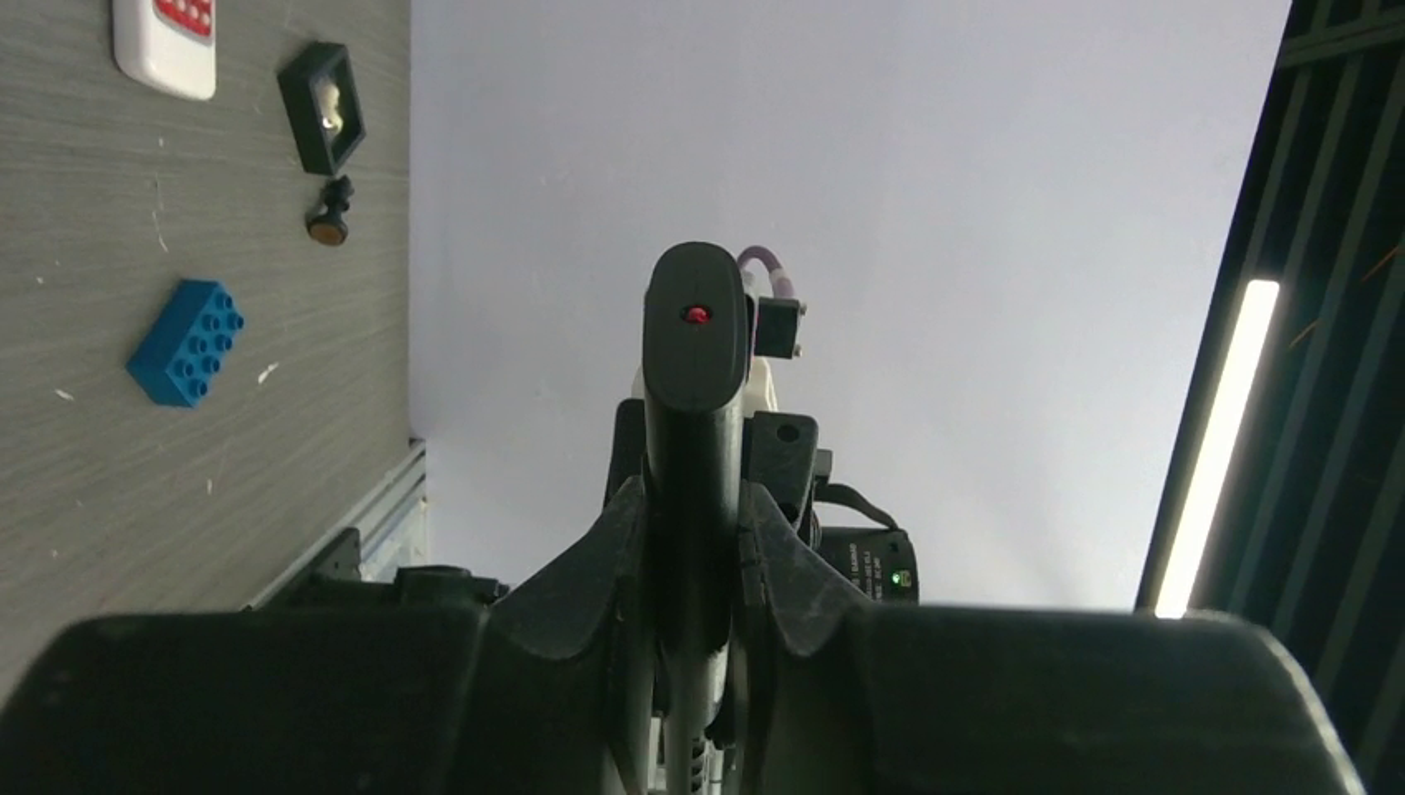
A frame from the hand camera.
How far should the blue block @ (x=173, y=365) move left/right, up/down and forward/back, in the camera's frame, to reach where the small black tray @ (x=318, y=65) is?
0.4 cm to the right, 21.1 cm up, 12.7 cm forward
On the screen, which way vertically is the white remote from the blue block @ (x=173, y=365)? Up or down?
Up
